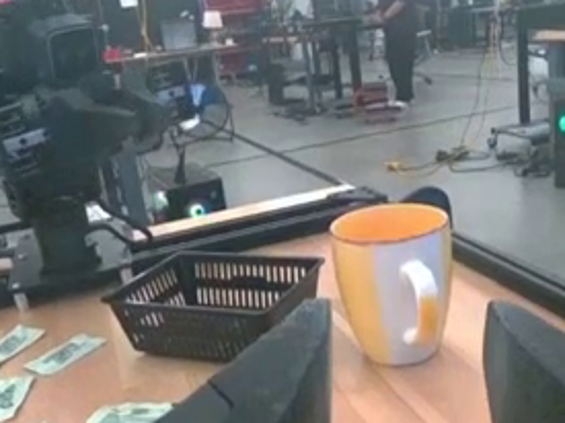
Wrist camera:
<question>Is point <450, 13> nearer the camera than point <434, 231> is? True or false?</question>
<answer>False</answer>
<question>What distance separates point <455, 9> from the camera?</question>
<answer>Close to 497.7 cm.</answer>
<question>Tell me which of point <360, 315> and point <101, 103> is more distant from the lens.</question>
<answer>Point <101, 103> lies farther out.</answer>
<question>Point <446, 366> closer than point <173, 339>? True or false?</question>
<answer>True</answer>
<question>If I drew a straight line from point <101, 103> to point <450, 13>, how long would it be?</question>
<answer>Approximately 483.4 cm.</answer>
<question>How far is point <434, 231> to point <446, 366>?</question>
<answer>They're about 10.2 cm apart.</answer>
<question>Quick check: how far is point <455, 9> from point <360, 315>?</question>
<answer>Just about 493.6 cm.</answer>
